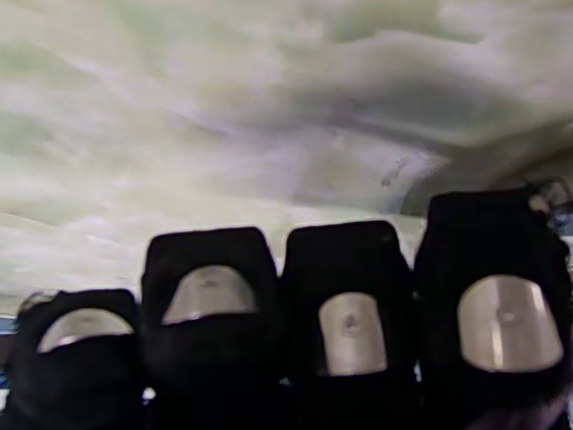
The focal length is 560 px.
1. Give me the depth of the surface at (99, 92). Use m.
0.135 m
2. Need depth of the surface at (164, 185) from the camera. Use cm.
18.2 cm
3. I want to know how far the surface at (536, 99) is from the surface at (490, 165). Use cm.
3.2 cm
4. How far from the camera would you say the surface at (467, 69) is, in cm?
11.2 cm
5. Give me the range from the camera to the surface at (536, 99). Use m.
0.118 m
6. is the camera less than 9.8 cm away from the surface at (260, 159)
No
